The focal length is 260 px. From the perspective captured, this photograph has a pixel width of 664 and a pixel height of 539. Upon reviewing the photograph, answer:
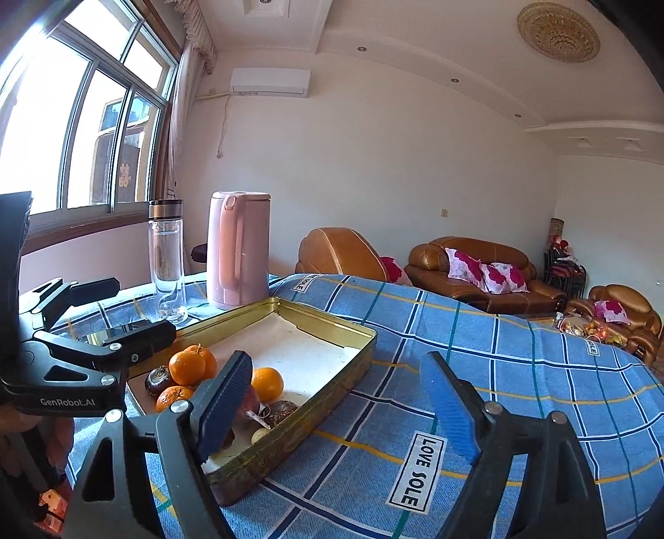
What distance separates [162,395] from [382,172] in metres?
2.714

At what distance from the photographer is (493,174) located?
2.684 metres

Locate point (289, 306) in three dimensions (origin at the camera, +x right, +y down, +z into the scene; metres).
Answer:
(-0.077, 0.035, 0.421)

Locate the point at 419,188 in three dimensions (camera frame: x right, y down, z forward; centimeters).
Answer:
(94.0, -108.4, 259.2)

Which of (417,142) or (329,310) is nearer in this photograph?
(329,310)

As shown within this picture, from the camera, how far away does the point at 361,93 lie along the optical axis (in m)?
2.150

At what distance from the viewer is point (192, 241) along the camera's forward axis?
7.552 feet

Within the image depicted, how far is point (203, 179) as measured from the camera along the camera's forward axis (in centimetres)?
216.4

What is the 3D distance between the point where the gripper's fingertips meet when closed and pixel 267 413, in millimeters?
125

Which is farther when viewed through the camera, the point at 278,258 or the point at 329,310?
the point at 278,258

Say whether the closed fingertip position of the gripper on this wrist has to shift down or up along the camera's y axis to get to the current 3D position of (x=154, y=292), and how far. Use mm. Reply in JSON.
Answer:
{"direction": "up", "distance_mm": 25}

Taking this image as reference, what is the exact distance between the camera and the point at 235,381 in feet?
0.330

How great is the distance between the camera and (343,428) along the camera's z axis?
232 millimetres

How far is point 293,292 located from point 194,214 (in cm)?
231.7

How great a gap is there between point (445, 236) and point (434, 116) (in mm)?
1487

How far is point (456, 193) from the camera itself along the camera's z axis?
2677mm

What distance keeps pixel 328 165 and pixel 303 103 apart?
0.749 meters

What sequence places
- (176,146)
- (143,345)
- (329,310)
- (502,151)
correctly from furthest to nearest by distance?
(502,151) → (176,146) → (329,310) → (143,345)

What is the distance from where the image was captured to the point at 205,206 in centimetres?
225.4

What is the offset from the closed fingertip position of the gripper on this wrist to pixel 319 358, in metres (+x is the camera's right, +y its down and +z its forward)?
(-0.022, 0.065, 0.219)

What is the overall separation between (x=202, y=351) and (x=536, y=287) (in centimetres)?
357.9

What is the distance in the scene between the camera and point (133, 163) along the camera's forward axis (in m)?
1.492

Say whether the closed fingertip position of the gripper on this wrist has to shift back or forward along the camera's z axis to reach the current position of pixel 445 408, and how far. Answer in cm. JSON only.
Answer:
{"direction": "back", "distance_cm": 3.8}

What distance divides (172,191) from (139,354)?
2428 mm

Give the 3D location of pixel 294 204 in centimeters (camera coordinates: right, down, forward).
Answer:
(-40.3, -80.9, 242.6)

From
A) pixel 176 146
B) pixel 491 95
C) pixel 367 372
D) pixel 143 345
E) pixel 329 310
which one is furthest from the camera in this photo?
pixel 491 95

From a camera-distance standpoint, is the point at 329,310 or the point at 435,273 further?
the point at 435,273
